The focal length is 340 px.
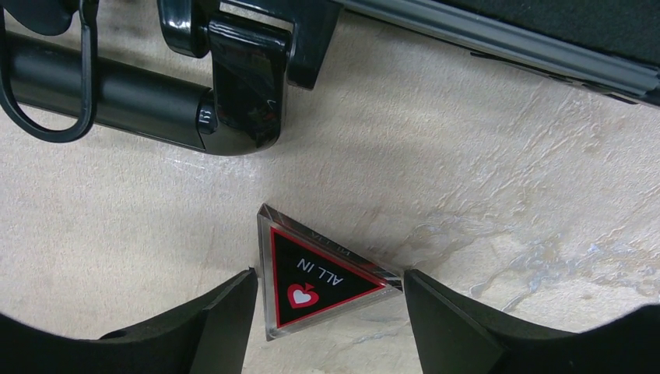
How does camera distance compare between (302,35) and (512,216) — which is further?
(512,216)

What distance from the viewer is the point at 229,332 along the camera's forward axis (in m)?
0.10

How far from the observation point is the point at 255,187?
0.14 m

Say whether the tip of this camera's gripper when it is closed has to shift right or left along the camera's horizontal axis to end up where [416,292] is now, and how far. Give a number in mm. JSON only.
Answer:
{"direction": "right", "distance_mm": 32}

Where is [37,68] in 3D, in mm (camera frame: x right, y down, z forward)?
(-87, -36, 98)

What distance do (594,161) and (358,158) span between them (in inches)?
3.53

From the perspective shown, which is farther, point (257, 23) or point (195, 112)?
point (195, 112)

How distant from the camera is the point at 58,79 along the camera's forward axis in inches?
3.88

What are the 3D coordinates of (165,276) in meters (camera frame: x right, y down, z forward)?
(-0.081, 0.041, 0.160)

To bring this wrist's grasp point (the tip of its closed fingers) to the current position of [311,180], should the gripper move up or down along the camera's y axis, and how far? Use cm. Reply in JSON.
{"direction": "up", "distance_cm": 4.0}

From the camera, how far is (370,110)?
12.2 cm

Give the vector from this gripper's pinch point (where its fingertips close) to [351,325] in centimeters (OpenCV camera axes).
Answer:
(1.0, 3.1, 2.3)

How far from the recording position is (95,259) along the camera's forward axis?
0.517 ft

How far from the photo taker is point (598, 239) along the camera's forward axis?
14.1 centimetres

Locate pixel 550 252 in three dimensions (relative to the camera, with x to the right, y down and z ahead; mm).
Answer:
(93, 26, 145)

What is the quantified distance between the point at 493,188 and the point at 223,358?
0.11 m

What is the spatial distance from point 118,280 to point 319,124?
12.6 cm

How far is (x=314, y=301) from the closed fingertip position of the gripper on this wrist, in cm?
1.7

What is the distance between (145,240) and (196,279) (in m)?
0.03

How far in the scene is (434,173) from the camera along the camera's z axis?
0.13m

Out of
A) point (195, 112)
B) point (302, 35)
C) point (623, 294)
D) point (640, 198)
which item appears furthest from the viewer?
point (623, 294)

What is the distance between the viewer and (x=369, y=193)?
13.7 centimetres

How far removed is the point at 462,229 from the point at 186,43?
0.395 feet

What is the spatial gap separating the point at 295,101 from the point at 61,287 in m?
0.15

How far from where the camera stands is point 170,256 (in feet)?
0.51

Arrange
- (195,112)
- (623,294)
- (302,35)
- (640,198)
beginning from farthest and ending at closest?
1. (623,294)
2. (640,198)
3. (195,112)
4. (302,35)

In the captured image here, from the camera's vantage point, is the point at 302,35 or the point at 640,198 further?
the point at 640,198
